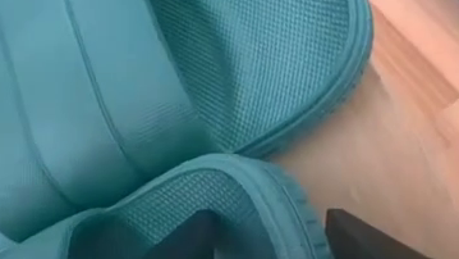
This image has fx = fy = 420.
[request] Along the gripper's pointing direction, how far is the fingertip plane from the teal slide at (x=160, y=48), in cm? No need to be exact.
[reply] It's 3 centimetres.
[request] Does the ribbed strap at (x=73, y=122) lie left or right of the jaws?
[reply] The ribbed strap at (x=73, y=122)? left.
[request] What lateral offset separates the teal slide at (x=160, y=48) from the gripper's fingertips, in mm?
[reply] It's 33 millimetres to the left.
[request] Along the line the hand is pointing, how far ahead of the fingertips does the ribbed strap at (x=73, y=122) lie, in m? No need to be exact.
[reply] 0.02 metres.
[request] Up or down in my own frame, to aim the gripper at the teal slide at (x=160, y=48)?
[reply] In the end effector's frame, the vertical direction toward the teal slide at (x=160, y=48) is up.
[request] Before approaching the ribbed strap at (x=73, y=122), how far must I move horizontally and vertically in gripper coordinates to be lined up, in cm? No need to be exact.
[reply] Move the gripper 6 centimetres to the left and 2 centimetres up.
